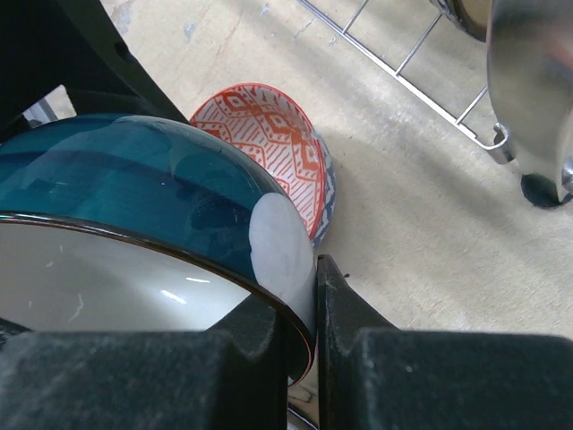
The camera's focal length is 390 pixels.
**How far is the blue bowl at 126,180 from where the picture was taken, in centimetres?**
8.5 centimetres

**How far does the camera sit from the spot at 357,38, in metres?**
0.241 metres

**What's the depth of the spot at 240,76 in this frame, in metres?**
0.300 metres

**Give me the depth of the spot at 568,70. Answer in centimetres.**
5.5 centimetres

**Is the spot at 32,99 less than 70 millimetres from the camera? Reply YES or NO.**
NO

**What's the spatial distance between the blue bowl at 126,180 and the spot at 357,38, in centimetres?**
20.2 centimetres

